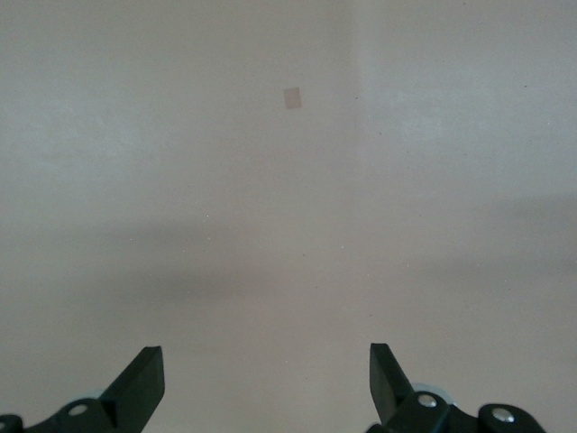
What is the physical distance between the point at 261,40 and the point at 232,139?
0.491 feet

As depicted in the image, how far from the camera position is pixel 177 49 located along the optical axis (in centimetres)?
51.3

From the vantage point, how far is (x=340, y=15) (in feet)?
1.64

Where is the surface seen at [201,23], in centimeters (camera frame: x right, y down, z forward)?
(-13.1, -28.8, 50.6)

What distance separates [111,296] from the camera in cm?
57.8

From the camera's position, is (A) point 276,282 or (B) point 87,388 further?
(B) point 87,388

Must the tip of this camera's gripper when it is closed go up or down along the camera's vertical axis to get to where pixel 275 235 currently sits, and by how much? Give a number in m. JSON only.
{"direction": "up", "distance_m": 0.038}

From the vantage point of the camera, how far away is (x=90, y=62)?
1.700ft

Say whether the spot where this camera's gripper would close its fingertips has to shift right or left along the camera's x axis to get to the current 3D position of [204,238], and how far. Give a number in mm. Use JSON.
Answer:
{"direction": "left", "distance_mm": 129}

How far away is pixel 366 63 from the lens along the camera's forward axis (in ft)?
1.68

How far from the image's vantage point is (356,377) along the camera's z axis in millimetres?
594

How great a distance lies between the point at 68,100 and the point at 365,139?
1.499ft

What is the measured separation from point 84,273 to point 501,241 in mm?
679

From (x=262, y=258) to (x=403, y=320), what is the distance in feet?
0.83

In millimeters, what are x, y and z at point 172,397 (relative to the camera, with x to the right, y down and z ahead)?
(-208, 309, 607)

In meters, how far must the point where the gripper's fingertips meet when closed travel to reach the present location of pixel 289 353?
0.45

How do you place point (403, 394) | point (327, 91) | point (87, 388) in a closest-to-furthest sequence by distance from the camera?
point (403, 394) → point (327, 91) → point (87, 388)

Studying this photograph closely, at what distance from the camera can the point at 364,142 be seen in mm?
530

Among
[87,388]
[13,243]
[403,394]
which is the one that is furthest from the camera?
[87,388]

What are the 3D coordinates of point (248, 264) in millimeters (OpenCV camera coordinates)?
(-69, 72, 565)

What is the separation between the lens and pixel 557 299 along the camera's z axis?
0.56 metres

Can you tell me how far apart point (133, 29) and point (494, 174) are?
1.915ft

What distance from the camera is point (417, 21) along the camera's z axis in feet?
1.64

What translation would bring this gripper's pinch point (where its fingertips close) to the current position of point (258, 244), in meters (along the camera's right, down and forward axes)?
(-0.042, -0.023, 0.395)

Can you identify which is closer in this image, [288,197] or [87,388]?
[288,197]

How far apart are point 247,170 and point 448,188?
0.31 metres

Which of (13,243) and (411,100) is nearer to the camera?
(411,100)
